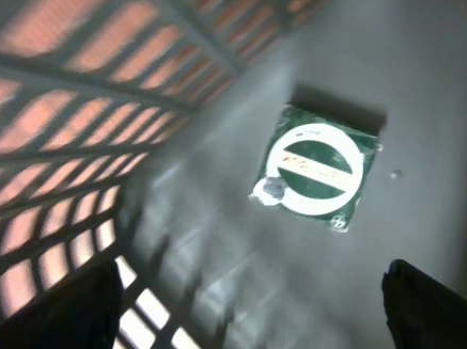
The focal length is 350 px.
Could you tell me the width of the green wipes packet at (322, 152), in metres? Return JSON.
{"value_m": 0.06}
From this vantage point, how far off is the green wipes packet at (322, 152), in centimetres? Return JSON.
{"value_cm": 21}
